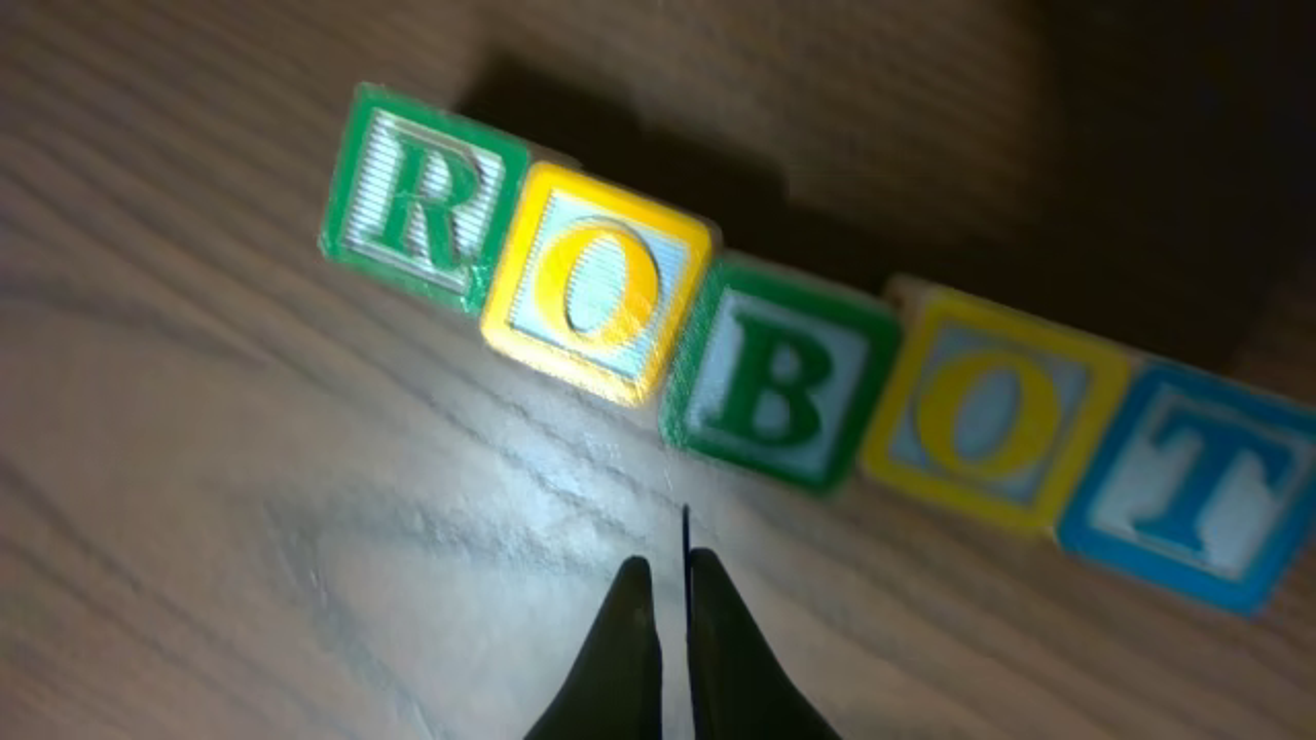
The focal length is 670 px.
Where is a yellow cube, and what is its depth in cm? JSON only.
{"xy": [605, 255], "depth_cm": 10.1}
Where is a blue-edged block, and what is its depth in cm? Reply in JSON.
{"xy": [1189, 512], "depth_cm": 9.3}
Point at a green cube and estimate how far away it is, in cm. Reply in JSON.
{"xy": [792, 340], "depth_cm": 9.8}
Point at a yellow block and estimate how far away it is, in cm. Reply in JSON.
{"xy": [1008, 387], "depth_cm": 9.4}
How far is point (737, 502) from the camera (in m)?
0.136
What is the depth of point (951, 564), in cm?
13.1
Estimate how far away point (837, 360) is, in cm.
9.8
